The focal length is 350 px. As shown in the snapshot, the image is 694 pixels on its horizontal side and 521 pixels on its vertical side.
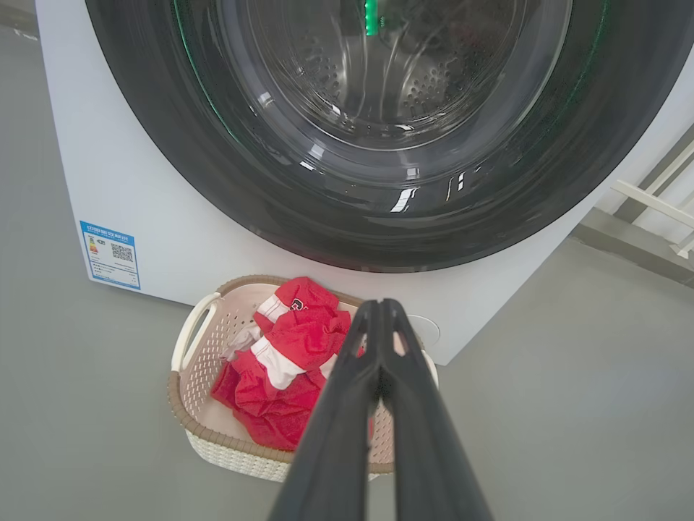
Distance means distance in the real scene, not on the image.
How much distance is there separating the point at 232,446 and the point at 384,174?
1.095ft

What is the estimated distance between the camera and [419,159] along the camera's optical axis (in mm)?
419

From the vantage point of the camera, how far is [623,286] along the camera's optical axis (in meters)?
1.219

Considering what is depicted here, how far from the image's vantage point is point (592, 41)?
28.0cm

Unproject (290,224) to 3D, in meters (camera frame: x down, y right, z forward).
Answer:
(-0.041, -0.063, 0.418)

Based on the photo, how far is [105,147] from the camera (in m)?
0.431

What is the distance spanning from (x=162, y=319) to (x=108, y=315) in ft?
0.247

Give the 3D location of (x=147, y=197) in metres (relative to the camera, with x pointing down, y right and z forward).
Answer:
(-0.079, -0.248, 0.467)

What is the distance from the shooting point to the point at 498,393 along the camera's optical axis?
0.683 meters

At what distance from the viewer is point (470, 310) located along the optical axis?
54.4 centimetres

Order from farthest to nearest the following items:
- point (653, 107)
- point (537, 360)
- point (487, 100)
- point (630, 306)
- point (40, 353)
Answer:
point (630, 306), point (537, 360), point (40, 353), point (487, 100), point (653, 107)

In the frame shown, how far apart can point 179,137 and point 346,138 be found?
17.5 cm

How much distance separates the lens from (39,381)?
0.472m

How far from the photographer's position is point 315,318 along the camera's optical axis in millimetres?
477

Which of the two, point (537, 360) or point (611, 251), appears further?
point (611, 251)

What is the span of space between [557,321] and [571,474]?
451 mm

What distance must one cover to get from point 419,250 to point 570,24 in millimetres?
252

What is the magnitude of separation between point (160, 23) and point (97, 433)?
46.2 cm

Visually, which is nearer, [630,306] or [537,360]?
[537,360]

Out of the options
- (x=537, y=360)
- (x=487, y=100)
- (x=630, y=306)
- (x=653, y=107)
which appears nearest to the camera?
(x=653, y=107)

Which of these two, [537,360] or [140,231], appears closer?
[140,231]

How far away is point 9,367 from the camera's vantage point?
47.3 cm

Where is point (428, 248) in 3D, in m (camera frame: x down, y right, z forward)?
(-0.014, 0.099, 0.414)
